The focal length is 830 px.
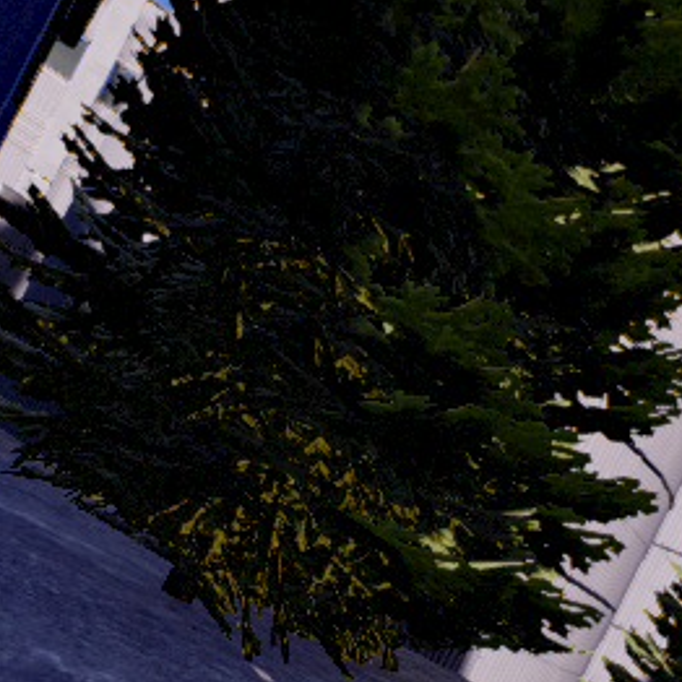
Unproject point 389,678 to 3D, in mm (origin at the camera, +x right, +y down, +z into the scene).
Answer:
(653, 4674, 10851)

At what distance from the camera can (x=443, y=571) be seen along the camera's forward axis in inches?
270

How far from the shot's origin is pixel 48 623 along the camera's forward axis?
18.0 ft

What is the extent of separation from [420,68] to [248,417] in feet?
10.7

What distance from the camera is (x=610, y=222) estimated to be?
932cm

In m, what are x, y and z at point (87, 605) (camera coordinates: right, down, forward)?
(-2.13, 2.22, 6.54)

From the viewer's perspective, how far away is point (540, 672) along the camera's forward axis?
17610mm

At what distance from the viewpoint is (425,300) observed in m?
6.82

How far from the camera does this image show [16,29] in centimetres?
438

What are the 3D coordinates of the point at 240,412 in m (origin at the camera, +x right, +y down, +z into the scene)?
(-0.88, 0.67, 7.14)

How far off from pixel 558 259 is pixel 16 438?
13.3 metres

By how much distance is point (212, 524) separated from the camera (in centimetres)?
786

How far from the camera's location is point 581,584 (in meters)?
17.9

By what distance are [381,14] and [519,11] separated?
1.15 meters

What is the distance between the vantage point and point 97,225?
33.8 ft
